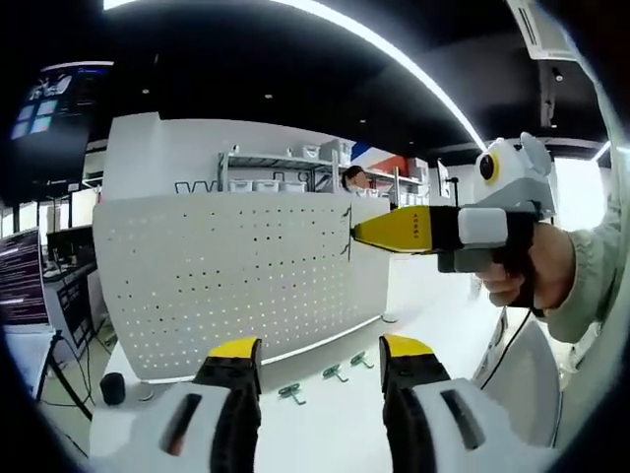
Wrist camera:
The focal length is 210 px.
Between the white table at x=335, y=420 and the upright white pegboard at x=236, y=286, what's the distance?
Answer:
29.6 cm.
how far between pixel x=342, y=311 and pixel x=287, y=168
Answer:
283.8 cm.
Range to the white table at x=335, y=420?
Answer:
24.4 cm.
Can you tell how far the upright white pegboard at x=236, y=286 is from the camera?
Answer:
35.8 cm.
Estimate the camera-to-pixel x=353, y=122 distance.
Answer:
310.4 cm.
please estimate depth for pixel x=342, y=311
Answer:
51.3 cm.
